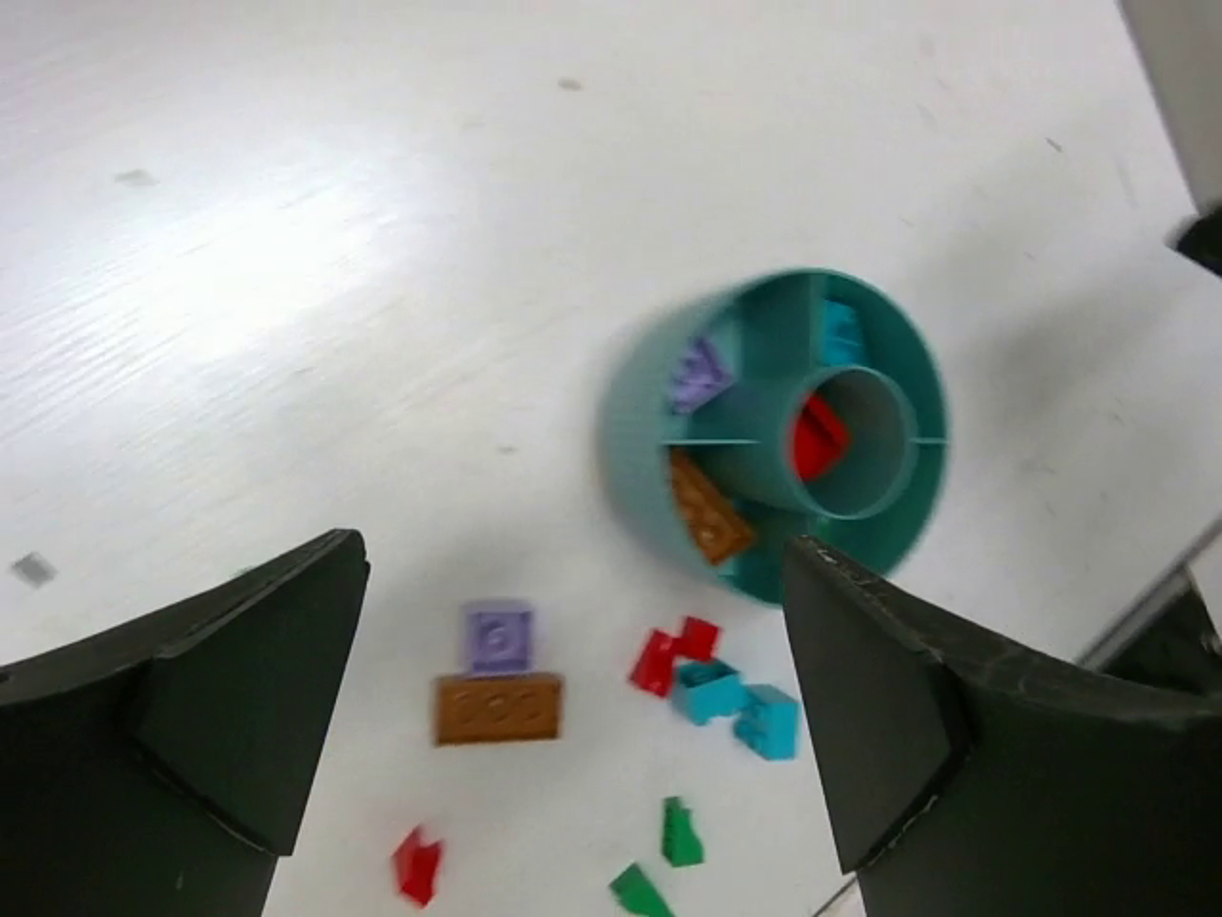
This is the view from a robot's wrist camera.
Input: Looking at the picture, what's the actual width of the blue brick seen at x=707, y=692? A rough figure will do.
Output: 4 cm
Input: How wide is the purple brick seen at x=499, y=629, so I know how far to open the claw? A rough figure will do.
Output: 3 cm
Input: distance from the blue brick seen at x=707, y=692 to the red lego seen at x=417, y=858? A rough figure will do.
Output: 16 cm
